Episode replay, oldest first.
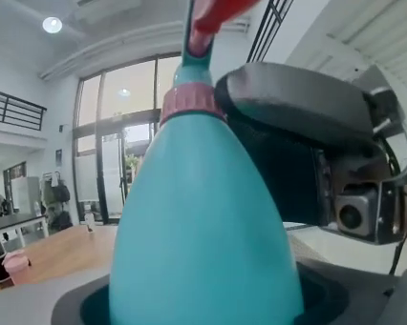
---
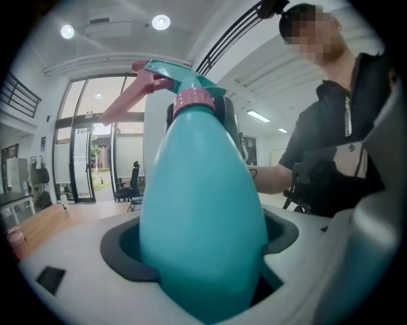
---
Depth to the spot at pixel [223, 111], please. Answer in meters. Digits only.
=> 0.10
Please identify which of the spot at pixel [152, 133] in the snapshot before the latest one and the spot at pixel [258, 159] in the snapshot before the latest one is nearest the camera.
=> spot at pixel [258, 159] in the snapshot before the latest one
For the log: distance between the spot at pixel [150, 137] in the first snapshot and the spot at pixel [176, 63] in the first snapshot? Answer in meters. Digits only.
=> 1.44
